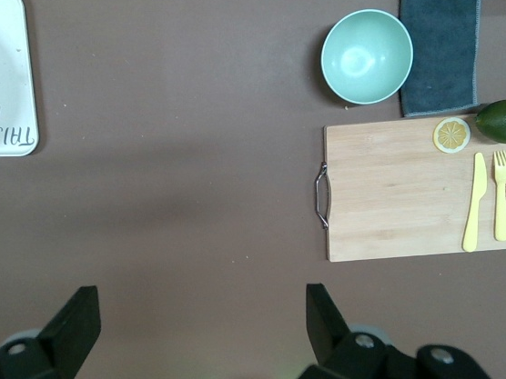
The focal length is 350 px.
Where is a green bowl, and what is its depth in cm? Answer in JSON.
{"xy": [367, 51], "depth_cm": 54.6}
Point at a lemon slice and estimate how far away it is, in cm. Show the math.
Position in the image: (452, 134)
Endpoints: (433, 135), (470, 135)
Span in the image = 470 - 433 = 37 px
Real span ~ 5.9 cm
Depth = focal length * real span / span in the image = 350 * 5.9 / 37 = 55.8 cm
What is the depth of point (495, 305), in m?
0.629
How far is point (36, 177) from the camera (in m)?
0.595
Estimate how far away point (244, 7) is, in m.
0.545
